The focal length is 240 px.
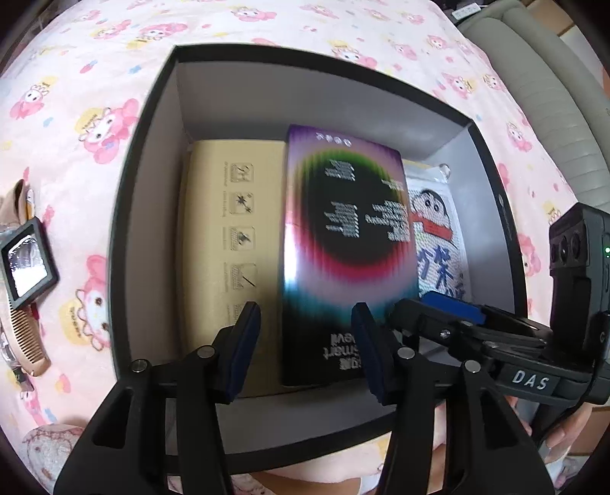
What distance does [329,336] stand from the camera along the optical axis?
12.9 centimetres

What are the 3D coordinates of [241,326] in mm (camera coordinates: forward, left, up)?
(91, 26, -33)

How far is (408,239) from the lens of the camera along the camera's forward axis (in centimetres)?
15.8

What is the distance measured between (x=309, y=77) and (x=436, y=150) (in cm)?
16.8

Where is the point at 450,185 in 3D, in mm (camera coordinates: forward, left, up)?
(211, -159, 67)

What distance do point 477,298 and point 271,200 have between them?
8.48 inches

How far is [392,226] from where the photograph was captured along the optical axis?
157mm

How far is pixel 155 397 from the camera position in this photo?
0.053 meters

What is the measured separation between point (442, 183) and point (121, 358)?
27.9cm

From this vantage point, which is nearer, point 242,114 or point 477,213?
point 242,114

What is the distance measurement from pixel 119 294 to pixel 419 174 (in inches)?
9.26

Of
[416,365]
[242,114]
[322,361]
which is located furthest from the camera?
[242,114]

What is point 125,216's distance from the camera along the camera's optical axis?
8.1 cm

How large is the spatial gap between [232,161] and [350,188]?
8.2 cm

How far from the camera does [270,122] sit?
0.163 m

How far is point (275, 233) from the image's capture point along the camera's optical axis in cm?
14.4

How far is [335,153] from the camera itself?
15.8cm

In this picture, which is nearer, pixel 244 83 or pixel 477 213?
pixel 244 83

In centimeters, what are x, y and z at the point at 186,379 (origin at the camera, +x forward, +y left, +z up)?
(5.9, 3.7, -4.2)

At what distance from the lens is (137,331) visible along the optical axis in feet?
0.270

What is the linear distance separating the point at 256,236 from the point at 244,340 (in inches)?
2.81

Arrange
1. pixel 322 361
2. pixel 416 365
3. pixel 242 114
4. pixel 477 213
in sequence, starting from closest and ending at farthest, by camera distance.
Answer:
pixel 416 365, pixel 322 361, pixel 242 114, pixel 477 213

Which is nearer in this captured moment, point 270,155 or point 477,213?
point 270,155
